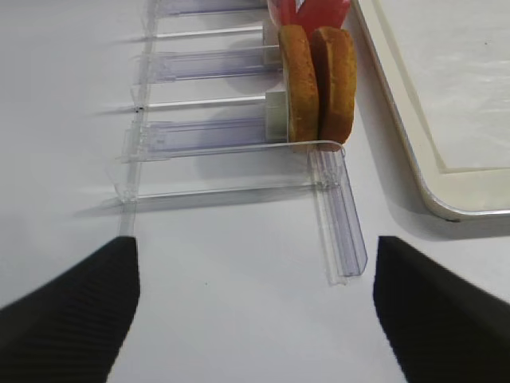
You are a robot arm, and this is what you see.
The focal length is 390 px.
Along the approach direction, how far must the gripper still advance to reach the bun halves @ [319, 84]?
About 7.2 in along the axis.
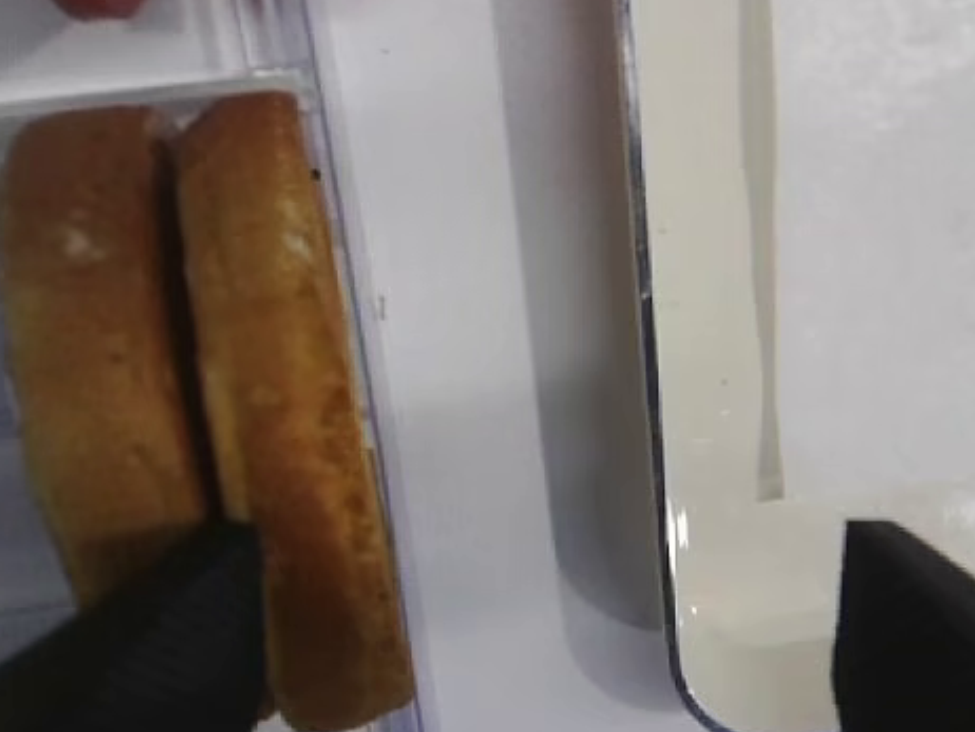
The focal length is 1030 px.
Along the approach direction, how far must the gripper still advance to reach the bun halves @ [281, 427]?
About 0.3 in along the axis.
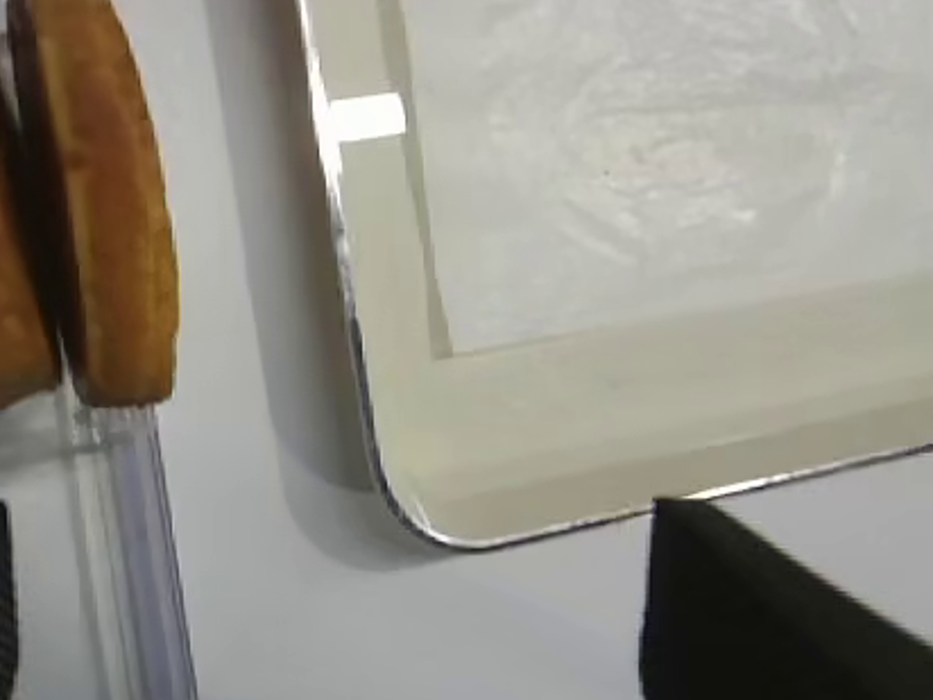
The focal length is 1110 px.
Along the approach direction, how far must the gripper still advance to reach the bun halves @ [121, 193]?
About 3.6 in along the axis.
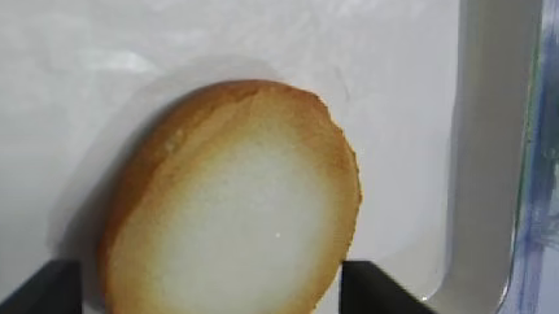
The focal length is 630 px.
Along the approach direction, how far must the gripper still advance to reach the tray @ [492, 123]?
About 5.5 in along the axis.
